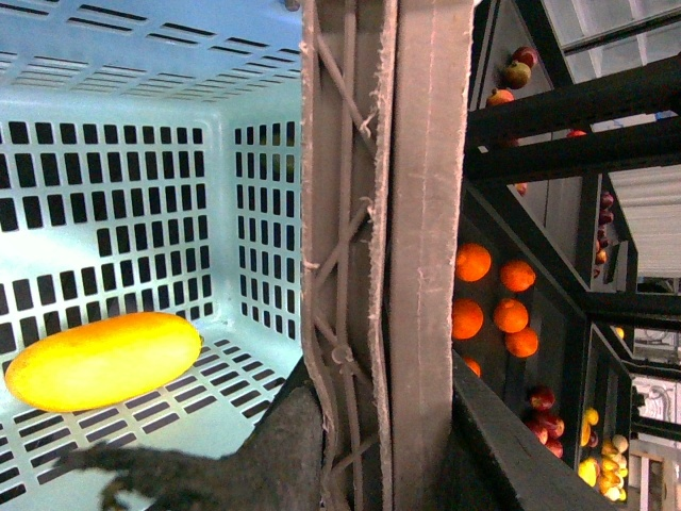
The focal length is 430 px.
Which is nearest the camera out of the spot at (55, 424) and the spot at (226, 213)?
the spot at (55, 424)
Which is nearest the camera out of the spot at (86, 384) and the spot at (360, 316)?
the spot at (360, 316)
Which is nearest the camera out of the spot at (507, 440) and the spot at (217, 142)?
the spot at (507, 440)
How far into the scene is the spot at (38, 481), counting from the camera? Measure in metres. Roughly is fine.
0.23 meters
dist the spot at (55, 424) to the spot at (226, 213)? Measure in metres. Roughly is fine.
0.20 meters
